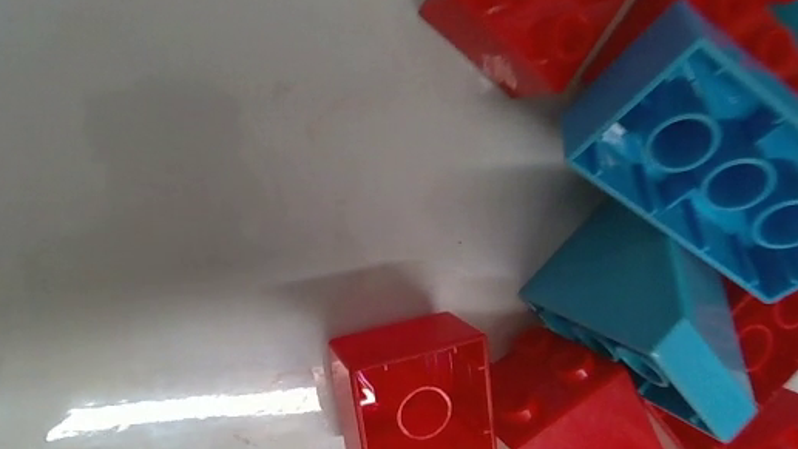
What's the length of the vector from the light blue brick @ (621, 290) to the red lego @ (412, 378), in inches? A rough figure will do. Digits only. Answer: 2
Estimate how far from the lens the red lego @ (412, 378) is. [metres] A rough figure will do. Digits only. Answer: 0.13
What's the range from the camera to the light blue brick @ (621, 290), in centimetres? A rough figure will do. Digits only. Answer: 13
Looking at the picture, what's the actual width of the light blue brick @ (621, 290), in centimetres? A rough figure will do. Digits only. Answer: 3
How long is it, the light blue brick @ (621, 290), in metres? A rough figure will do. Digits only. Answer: 0.05
